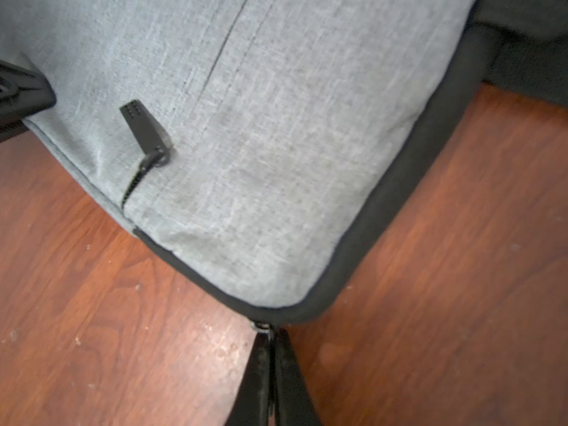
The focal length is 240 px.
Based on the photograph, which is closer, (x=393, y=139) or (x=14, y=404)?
(x=393, y=139)

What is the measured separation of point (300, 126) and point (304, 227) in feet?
0.111

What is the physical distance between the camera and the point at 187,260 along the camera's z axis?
0.311 ft

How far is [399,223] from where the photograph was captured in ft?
0.300

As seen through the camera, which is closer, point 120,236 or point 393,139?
point 393,139

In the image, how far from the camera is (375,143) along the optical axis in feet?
0.270

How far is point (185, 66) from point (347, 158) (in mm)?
78

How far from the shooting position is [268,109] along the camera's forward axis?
90 mm

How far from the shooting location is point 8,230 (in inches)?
5.49

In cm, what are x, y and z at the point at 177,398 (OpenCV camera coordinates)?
(-4.7, 7.5, 10.4)

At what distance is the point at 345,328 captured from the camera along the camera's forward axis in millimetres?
92

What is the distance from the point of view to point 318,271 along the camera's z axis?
3.39 inches

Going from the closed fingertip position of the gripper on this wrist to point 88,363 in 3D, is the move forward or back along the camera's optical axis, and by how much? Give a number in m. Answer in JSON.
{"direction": "forward", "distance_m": 0.021}

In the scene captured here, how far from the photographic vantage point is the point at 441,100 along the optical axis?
80 millimetres

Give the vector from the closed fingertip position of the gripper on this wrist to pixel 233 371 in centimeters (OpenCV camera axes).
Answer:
(-2.0, 1.2, 0.4)

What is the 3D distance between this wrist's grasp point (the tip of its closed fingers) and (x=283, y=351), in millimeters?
16

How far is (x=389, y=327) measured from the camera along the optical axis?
3.51 inches

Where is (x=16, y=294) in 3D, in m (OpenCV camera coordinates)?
(-0.153, 0.043, 0.132)

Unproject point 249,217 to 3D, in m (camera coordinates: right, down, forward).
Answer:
(-0.013, 0.001, 0.089)

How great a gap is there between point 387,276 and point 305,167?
49 millimetres

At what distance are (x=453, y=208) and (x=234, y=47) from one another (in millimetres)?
102

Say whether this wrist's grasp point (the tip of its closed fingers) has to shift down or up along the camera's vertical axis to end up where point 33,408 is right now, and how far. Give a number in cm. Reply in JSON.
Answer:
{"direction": "down", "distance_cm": 4.4}

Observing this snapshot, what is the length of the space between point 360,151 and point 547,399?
0.093 metres

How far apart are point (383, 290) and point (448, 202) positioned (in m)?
0.039

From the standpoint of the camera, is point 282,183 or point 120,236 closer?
point 282,183
